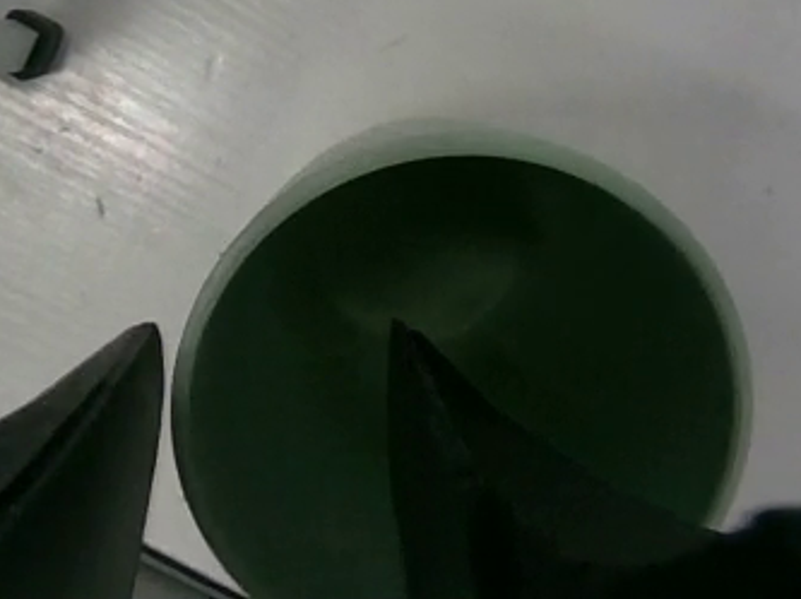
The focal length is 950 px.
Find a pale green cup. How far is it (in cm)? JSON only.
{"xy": [503, 350], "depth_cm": 19.9}
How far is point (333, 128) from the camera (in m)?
0.223
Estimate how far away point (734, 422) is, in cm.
14.0
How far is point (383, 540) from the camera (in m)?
0.162
